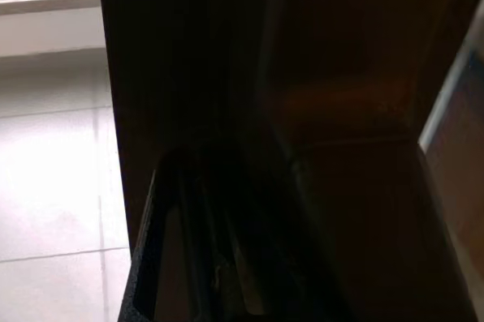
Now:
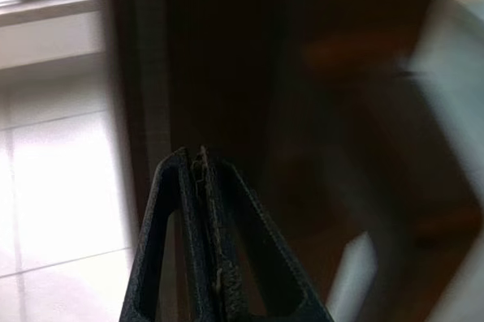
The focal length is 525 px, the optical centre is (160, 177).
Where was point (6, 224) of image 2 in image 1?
[90, 201]
